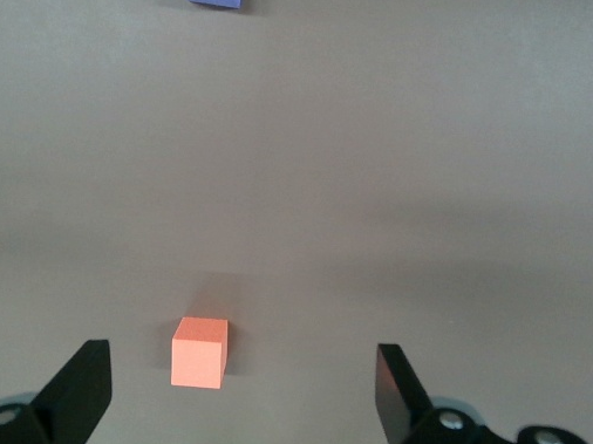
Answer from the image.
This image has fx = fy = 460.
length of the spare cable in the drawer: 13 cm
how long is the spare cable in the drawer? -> the spare cable in the drawer is 13 cm long.
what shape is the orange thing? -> a cube-like block
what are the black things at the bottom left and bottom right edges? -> the gripper's fingers
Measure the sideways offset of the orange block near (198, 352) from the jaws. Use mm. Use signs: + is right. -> -80
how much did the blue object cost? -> can't tell from the photo
